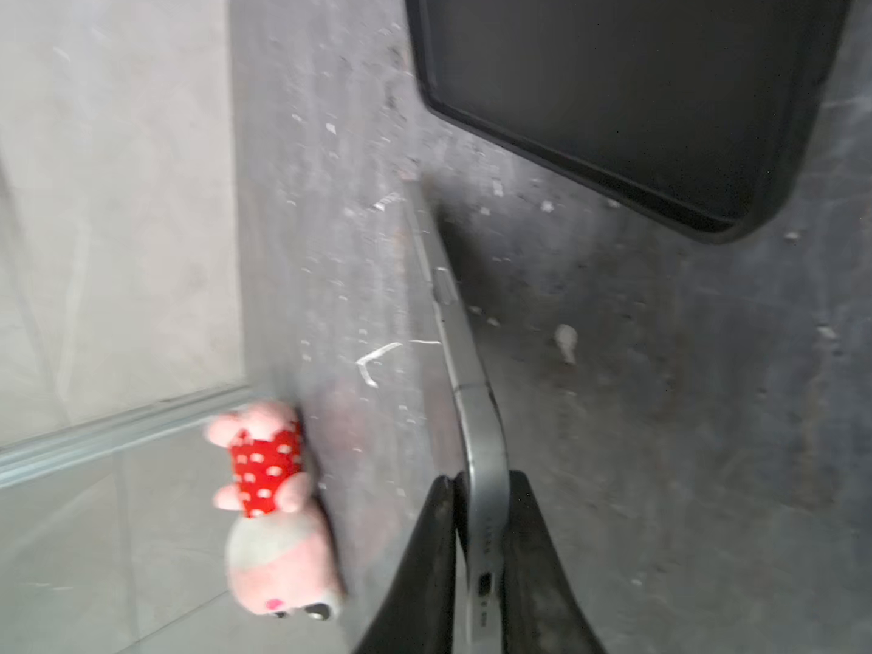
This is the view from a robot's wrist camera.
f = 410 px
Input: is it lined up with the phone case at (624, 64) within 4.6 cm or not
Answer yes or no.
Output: no
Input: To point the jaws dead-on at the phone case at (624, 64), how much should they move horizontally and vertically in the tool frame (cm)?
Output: You'd move 4.2 cm to the right and 8.5 cm up.
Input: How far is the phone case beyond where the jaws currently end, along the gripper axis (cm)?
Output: 6.9 cm ahead.
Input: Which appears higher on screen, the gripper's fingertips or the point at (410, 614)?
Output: The gripper's fingertips are higher in the picture.
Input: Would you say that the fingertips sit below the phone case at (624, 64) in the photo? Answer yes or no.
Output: Yes.
